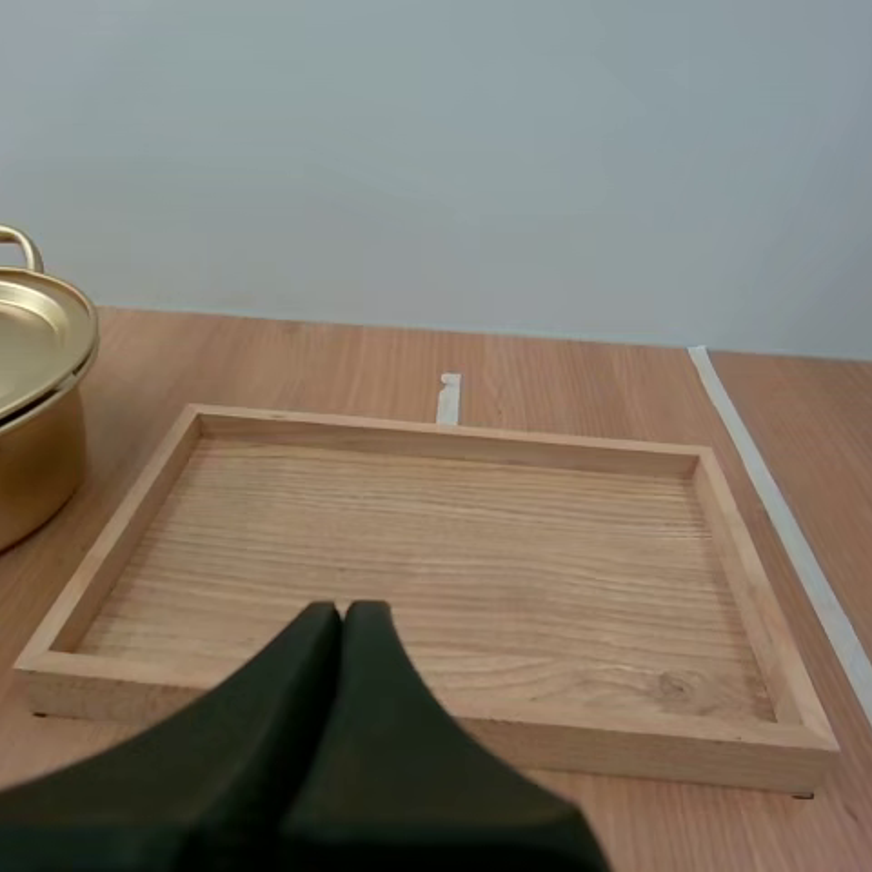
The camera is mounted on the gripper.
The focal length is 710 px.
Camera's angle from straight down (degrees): 55
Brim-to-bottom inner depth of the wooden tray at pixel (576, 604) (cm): 1.6
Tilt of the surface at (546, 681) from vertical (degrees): 89
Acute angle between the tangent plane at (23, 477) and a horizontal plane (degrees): 76
